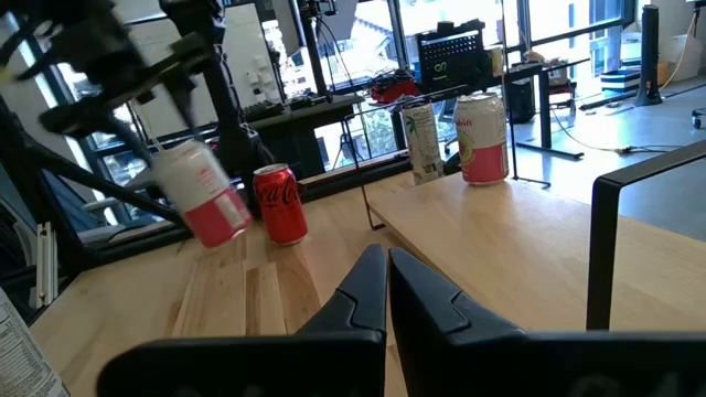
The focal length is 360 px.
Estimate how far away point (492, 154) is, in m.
0.487
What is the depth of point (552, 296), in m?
0.282
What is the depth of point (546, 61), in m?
2.847
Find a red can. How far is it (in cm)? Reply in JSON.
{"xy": [276, 182], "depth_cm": 53.9}
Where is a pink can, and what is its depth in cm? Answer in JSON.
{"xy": [479, 116], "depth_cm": 47.1}
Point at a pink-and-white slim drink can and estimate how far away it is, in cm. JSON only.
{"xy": [190, 174], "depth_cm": 37.8}
